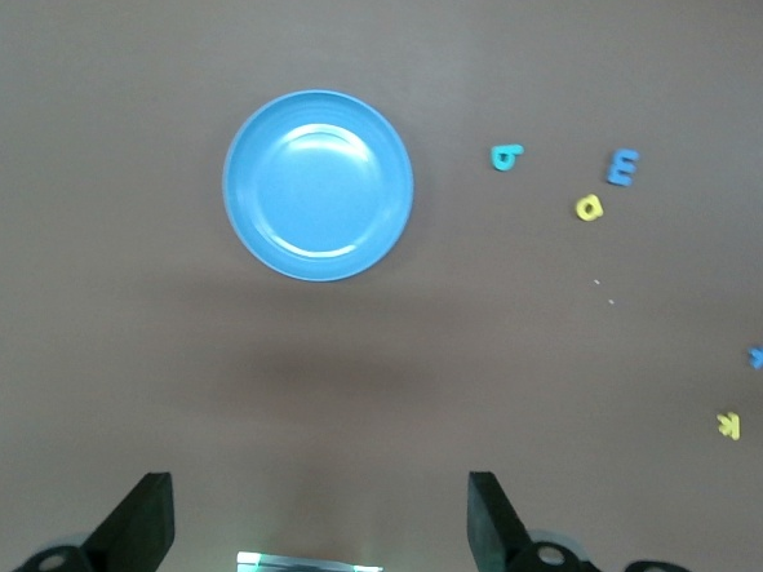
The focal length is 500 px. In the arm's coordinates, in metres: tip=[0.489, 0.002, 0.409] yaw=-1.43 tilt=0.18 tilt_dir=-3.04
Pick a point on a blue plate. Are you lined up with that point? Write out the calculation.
Blue plate: at (316, 171)
Where the gripper would land: (346, 251)
Error right in the picture ≈ -0.029 m
Error up in the picture ≈ 0.088 m
Picture right, in the arm's axes = (cos(yaw), sin(yaw)) = (cos(-1.43), sin(-1.43)) = (0.140, -0.990)
Picture up, in the arm's axes = (-sin(yaw), cos(yaw)) = (0.990, 0.140)
Move = error right · picture right + error up · picture up = -0.029 · (0.140, -0.990) + 0.088 · (0.990, 0.140) = (0.083, 0.041) m
Goal = tip + move = (0.489, 0.002) + (0.083, 0.041) = (0.572, 0.043) m
Distance to move = √(0.083² + 0.041²) = 0.093 m
Lined up (within 0.02 m)? 0.093 ≥ 0.02, so no
